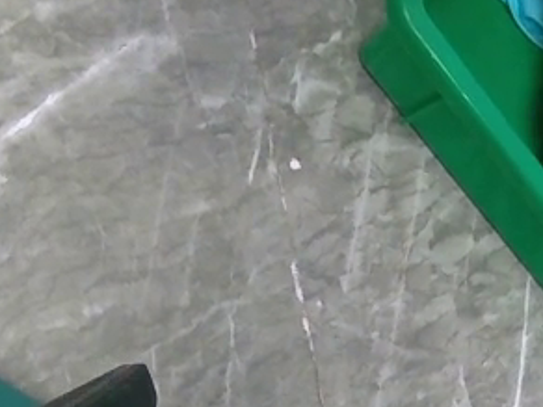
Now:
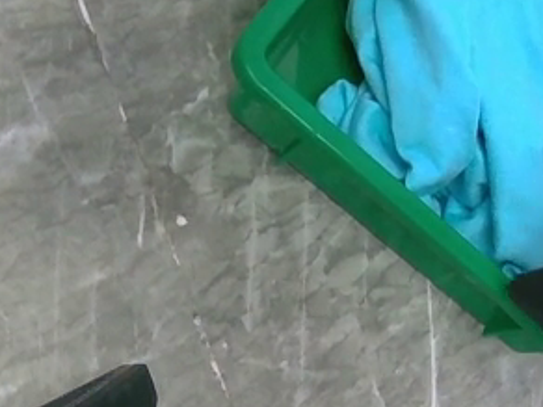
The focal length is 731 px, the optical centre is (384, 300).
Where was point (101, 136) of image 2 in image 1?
[228, 60]
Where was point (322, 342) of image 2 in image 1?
[416, 319]
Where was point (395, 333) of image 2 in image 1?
[489, 323]
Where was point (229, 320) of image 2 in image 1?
[327, 278]
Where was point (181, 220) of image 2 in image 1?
[294, 163]
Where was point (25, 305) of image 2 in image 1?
[125, 223]
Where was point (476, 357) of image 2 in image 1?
out of view
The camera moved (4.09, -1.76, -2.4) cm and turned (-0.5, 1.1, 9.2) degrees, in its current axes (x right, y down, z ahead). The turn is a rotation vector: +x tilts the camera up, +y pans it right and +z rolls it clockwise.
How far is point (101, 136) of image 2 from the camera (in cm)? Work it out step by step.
Same point in image 1: (228, 60)
Lens distortion: small
Without the rotation = (228, 60) rotated by (0.5, -1.1, -9.2) degrees = (176, 81)
Disparity in x = 176 - 101 = 75 px
Pixels from centre = 176 - 384 = -208 px
Depth = (focal length · move right - pixels from centre · move ahead) / disparity = (731 · 4.09 - (-208) · (-2.4)) / 75 = (2989.79 - 499.2) / 75 = 2490.59 / 75 = 33.2 cm
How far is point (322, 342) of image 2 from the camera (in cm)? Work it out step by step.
Same point in image 1: (416, 319)
Lens distortion: small
Without the rotation = (416, 319) rotated by (0.5, -1.1, -9.2) degrees = (404, 308)
Disparity in x = 404 - 322 = 82 px
Pixels from centre = 404 - 384 = 20 px
Depth = (focal length · move right - pixels from centre · move ahead) / disparity = (731 · 4.09 - 20 · (-2.4)) / 82 = (2989.79 - (-48)) / 82 = 3037.79 / 82 = 37.0 cm
